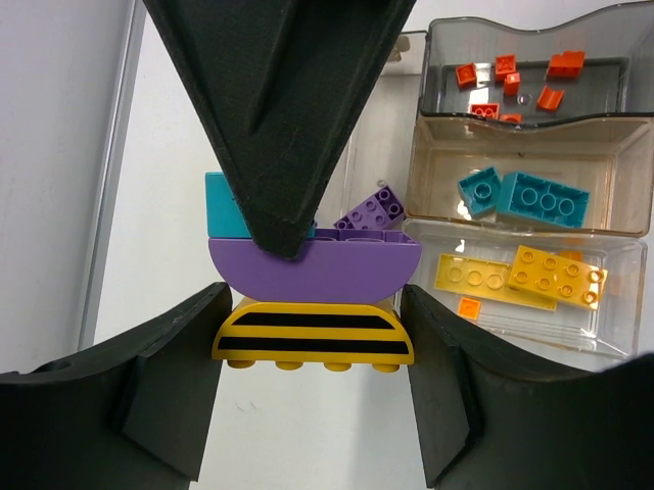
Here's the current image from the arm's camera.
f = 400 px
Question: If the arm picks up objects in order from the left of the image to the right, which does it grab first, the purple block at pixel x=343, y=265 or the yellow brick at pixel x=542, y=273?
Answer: The purple block.

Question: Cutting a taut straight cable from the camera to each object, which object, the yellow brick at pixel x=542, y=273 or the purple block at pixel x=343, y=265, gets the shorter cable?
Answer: The purple block.

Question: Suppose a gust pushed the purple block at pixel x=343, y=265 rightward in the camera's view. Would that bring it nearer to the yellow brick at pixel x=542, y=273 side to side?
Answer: Yes.

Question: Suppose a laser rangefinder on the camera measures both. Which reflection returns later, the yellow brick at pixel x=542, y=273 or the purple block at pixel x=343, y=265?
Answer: The yellow brick.

